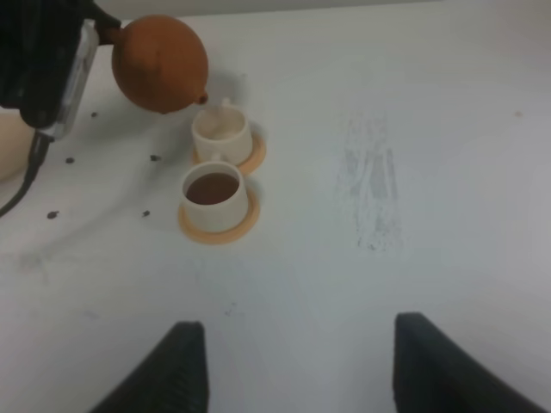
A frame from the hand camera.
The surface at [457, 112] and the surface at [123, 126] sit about 13.8 inches from each other.
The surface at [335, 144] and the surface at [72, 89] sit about 10.7 inches from each other.
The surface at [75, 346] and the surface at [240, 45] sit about 16.2 inches from each other.
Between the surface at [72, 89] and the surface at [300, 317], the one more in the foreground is the surface at [72, 89].
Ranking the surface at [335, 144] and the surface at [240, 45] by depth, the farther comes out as the surface at [240, 45].
